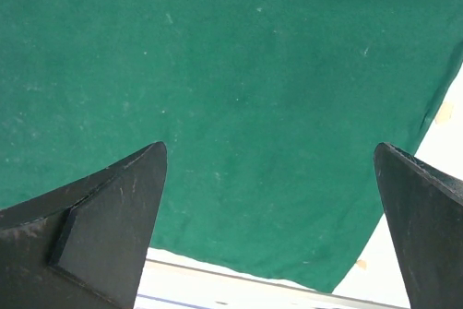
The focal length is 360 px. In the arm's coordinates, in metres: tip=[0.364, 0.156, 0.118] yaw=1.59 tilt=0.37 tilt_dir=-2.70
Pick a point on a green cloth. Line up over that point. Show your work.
Green cloth: at (277, 26)
Going straight down, the gripper lands at: (295, 50)
Gap right in the picture ≈ -0.012 m
Gap up in the picture ≈ 0.016 m
Picture right, in the arm's axes = (cos(yaw), sin(yaw)) = (cos(1.59), sin(1.59)) = (-0.019, 1.000)
Picture up, in the arm's axes = (-sin(yaw), cos(yaw)) = (-1.000, -0.019)
Move = gap right * picture right + gap up * picture up = -0.012 * (-0.019, 1.000) + 0.016 * (-1.000, -0.019) = (-0.016, -0.012) m
New position = tip + move = (0.364, 0.156) + (-0.016, -0.012) = (0.348, 0.144) m
Length of the move = sqrt((-0.016)^2 + (-0.012)^2) = 0.02000 m
Lined up already (within 0.02 m)? 0.02000 >= 0.02, so no
